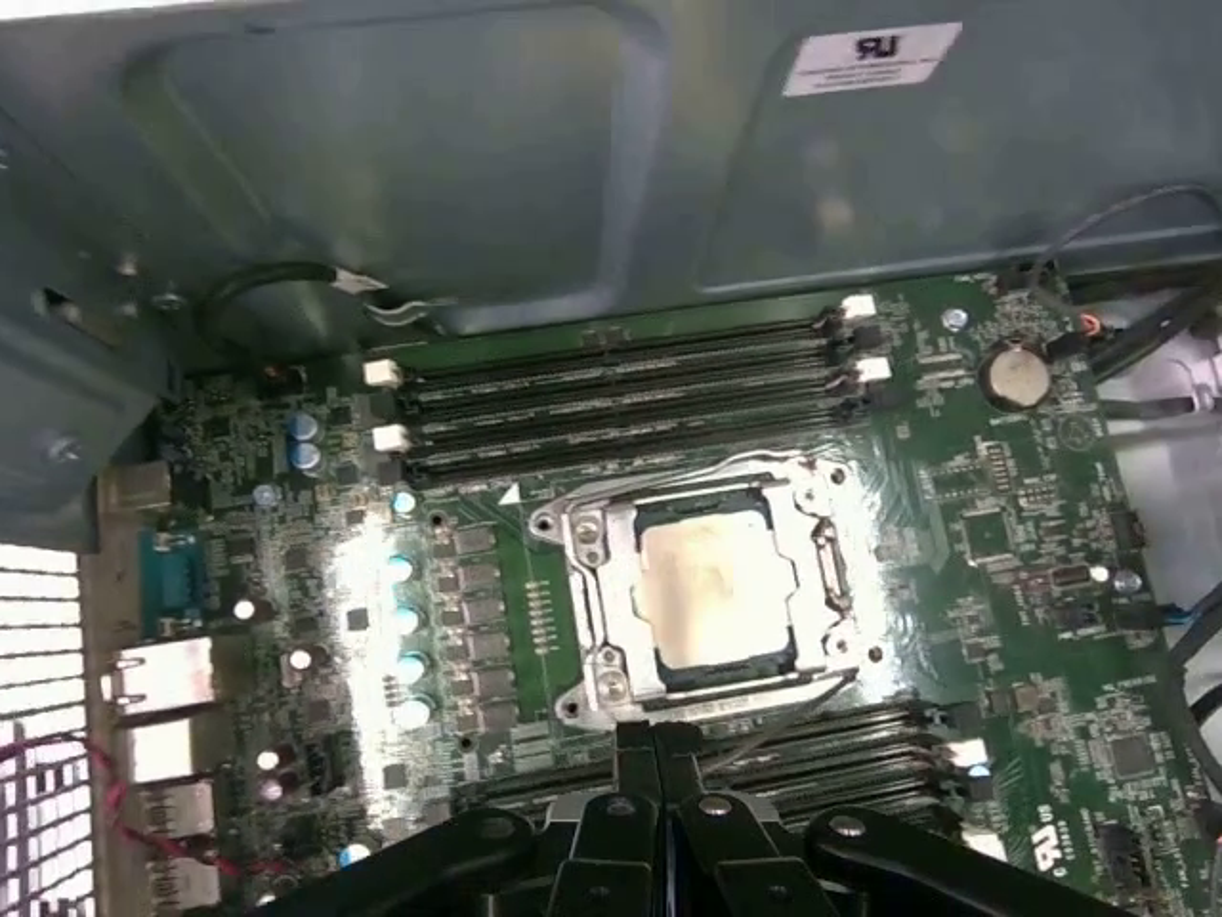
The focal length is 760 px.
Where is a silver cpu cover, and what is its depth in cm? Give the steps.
Position in the image: (707, 574)
Edges: (574, 607), (845, 569)
Apparent size = sqrt((845 - 574)^2 + (607 - 569)^2) = 274 px
Real size ≈ 8.4 cm
Distance = focal length * real size / apparent size = 760 * 8.4 / 274 = 23.3 cm
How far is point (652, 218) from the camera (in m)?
0.193
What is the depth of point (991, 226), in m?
0.229
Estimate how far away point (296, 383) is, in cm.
23.8
